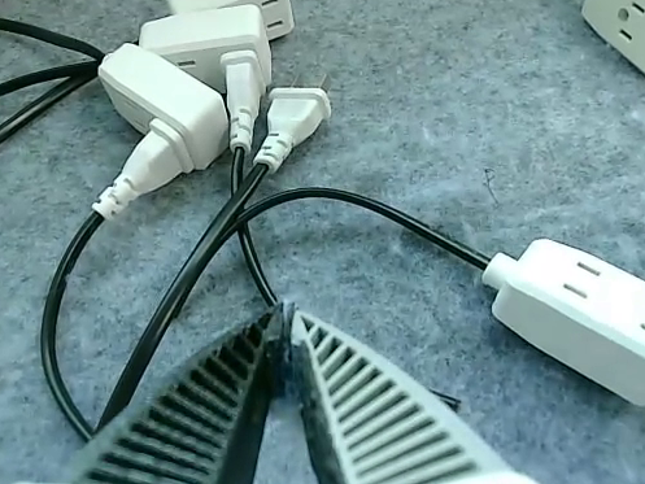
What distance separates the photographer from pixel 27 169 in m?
0.227

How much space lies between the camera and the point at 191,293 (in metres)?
0.193

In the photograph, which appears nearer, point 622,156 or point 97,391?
point 97,391

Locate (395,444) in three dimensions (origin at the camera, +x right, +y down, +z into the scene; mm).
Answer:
(11, 30, 89)

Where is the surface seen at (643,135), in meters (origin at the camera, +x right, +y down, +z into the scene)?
(0.119, -0.040, 0.219)

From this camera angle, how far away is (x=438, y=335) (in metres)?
0.181

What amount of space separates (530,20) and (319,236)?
0.472 ft

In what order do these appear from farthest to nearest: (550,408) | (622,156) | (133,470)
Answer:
(622,156) > (550,408) > (133,470)

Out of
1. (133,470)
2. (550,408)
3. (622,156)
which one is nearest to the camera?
(133,470)

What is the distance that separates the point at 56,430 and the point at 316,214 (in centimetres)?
10.6

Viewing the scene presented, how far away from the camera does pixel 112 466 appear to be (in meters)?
0.085

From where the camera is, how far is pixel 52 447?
0.555 feet

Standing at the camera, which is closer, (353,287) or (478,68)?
(353,287)

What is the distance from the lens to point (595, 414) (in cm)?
16.6

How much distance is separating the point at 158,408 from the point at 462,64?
199 millimetres

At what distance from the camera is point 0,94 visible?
24.7cm

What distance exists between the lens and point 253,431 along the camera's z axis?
10.7 cm

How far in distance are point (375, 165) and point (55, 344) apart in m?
0.125

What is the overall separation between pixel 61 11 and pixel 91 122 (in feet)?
0.263

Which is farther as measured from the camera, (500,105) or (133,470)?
(500,105)

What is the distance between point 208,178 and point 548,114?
0.133m

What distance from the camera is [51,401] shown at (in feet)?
0.579

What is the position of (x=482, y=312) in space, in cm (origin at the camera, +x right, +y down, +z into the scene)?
(5.0, 2.2, 18.4)
